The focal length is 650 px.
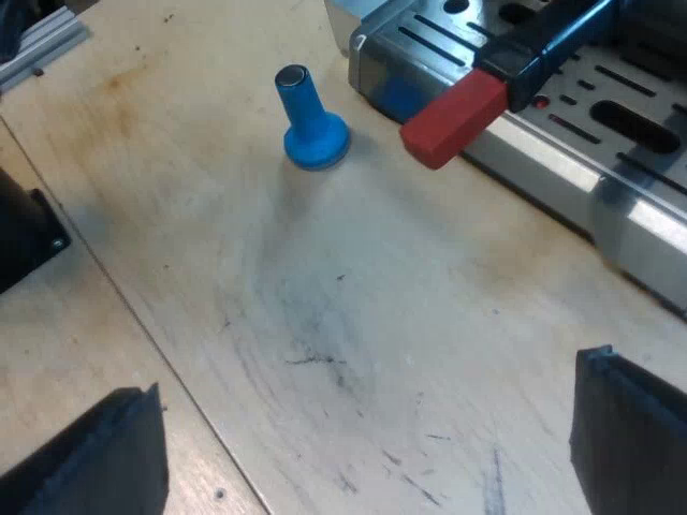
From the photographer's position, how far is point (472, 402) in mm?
370

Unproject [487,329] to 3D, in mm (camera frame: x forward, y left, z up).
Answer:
(392, -81, -36)

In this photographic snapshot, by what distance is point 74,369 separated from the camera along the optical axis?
0.447 metres

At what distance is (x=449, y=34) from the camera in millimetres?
455

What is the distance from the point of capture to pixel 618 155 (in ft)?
1.209

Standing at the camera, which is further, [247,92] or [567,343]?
[247,92]

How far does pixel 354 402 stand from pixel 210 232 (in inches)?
7.09

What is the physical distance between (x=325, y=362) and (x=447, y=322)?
0.079 meters

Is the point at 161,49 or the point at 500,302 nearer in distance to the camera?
the point at 500,302

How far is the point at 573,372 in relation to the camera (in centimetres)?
36.6

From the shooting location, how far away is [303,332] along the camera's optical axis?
42.1 cm

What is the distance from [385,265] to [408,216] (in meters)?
0.042

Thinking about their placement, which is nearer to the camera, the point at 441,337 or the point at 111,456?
the point at 111,456

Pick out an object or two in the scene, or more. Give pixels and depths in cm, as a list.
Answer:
- tamper (311, 119): 47.1 cm

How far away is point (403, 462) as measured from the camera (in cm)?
36.1

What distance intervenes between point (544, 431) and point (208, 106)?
15.09 inches

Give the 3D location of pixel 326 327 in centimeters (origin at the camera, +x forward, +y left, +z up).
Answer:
(41.9, 1.7, -3.8)

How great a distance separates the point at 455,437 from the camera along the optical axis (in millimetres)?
362
